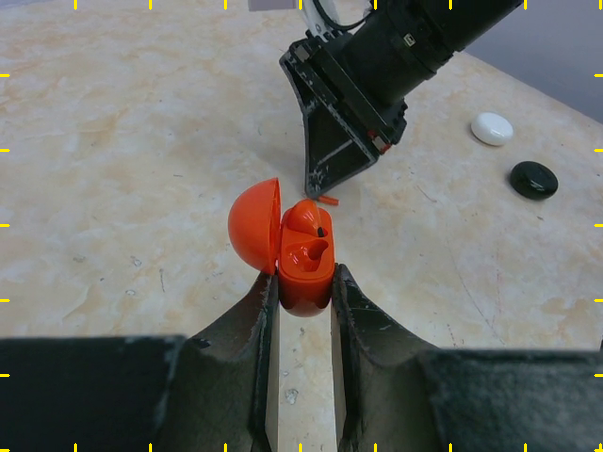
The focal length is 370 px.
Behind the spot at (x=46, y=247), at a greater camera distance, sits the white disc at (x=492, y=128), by 7 inches.
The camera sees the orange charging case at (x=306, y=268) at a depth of 5 inches.
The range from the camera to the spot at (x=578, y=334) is 12 inches.
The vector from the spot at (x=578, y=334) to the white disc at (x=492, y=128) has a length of 10 inches.
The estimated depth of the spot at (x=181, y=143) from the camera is 14 inches.
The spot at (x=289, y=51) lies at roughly 10 inches from the camera.
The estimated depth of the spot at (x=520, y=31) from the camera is 23 inches.
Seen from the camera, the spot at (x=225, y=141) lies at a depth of 14 inches.
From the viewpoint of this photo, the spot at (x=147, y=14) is 19 inches away.
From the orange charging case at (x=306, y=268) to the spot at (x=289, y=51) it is 7 inches.
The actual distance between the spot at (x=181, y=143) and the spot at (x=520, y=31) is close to 23 inches.
